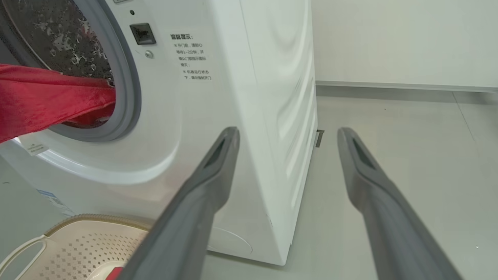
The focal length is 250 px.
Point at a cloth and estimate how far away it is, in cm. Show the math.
Position in the image: (13, 100)
Edges: (24, 66), (37, 130)
Apparent span = sqrt((37 - 24)**2 + (130 - 66)**2) = 65 px
True span ~ 7.8 cm
Distance = focal length * true span / apparent span = 250 * 7.8 / 65 = 30.0 cm
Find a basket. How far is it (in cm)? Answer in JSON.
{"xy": [90, 243], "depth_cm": 52.3}
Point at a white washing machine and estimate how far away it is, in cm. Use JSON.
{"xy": [163, 10], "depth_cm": 21.7}
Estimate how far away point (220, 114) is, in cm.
27.3
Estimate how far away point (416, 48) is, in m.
0.772
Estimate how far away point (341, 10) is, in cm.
76.6
